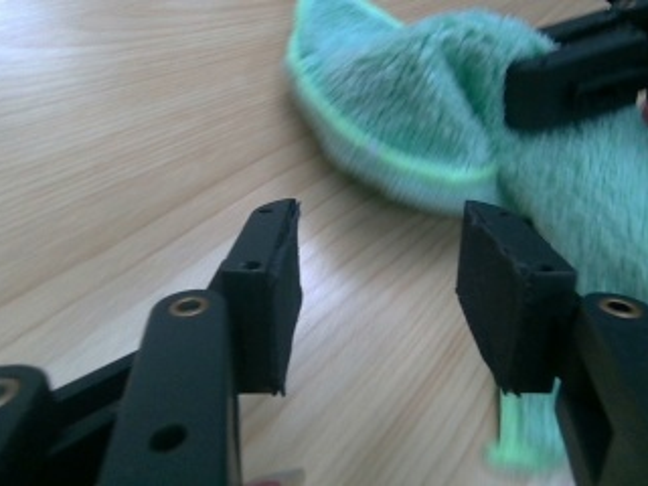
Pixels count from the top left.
Input: Identify whichever of the point at (458, 345) and the point at (7, 37) lies farther from the camera.
Output: The point at (7, 37).
Input: Give a pixel on a green towel, and its distance along the optical axis in cm. (Use 'unknown' if it's out of view.)
Output: (572, 191), 14.3 centimetres
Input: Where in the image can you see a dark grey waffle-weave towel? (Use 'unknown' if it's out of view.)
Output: unknown
